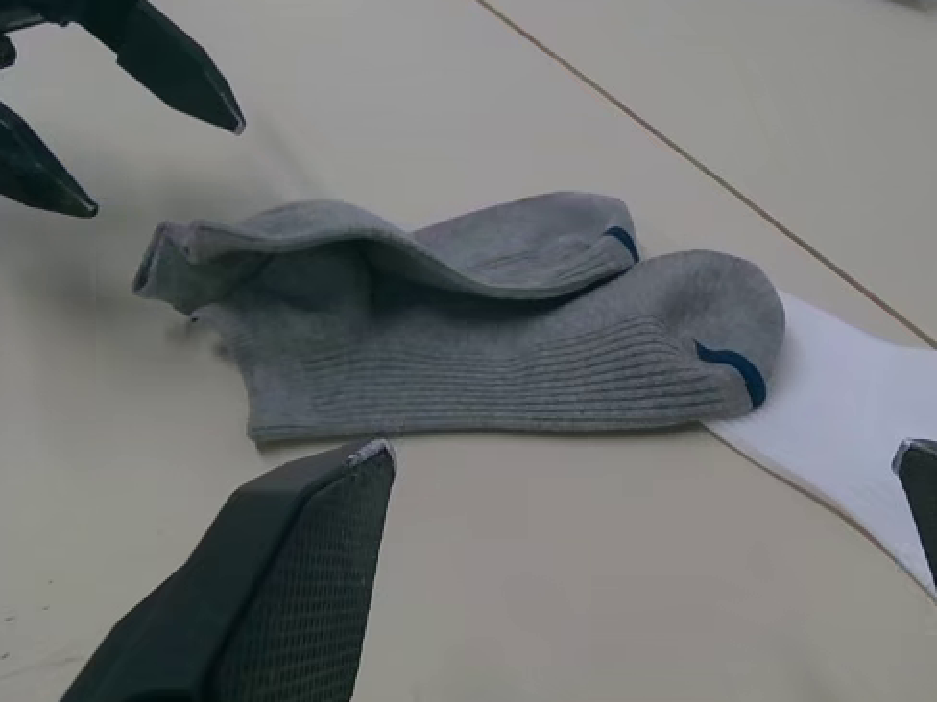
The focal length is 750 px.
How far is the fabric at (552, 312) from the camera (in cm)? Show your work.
True size ≈ 19.6 cm
Endpoints: (211, 324), (781, 305)
Apparent size = √((781 - 211)² + (324 - 305)²) = 570 px
Depth = focal length · true size / apparent size = 750 · 19.6 / 570 = 25.8 cm
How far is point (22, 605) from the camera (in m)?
0.181
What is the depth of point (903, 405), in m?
0.251
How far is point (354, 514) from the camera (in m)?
0.087
